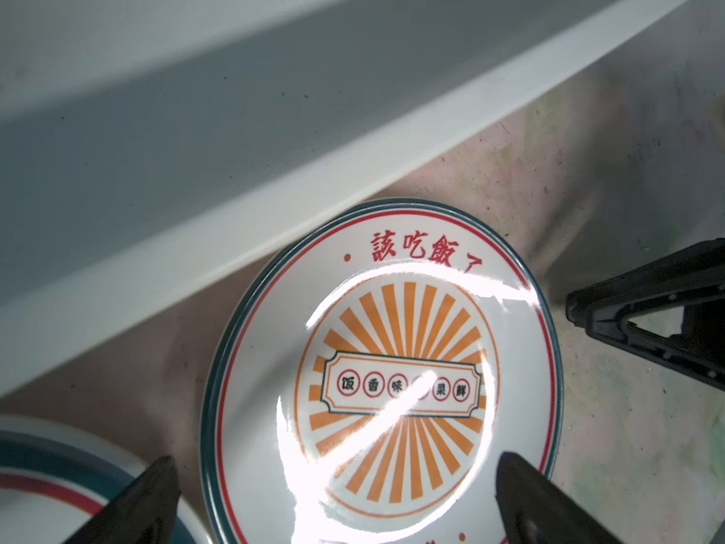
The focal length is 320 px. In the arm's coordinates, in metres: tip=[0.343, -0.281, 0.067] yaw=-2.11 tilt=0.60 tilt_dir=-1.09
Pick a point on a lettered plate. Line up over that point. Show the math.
Lettered plate: pixel (385, 373)
Going straight down, the gripper lands at: (294, 411)
Offset right in the image: about 0.043 m
Offset up in the image: about 0.012 m
Image right, in the arm's axes = (cos(yaw), sin(yaw)) = (cos(-2.11), sin(-2.11)) = (-0.513, -0.858)
Image up, in the arm's axes = (-sin(yaw), cos(yaw)) = (0.858, -0.513)
Move = offset right * image right + offset up * image up = 0.043 * (-0.513, -0.858) + 0.012 * (0.858, -0.513) = (-0.012, -0.043) m
New position = tip + move = (0.343, -0.281) + (-0.012, -0.043) = (0.331, -0.324) m
Distance to move = sqrt((-0.012)^2 + (-0.043)^2) = 0.045 m
Lined up before the move (within 0.02 m)? 0.045 >= 0.02, so no
